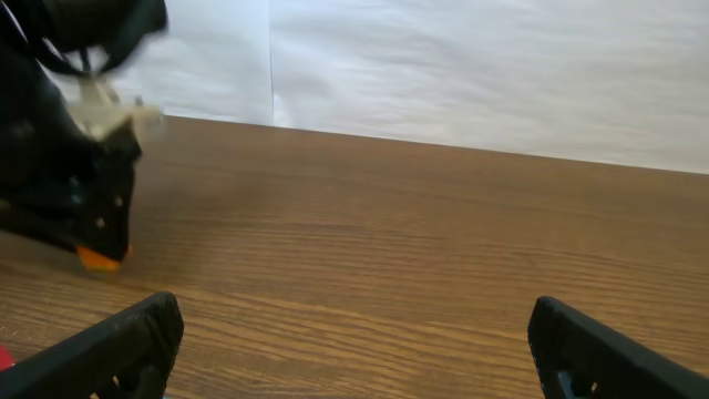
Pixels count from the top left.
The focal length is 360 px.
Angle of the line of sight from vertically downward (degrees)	57
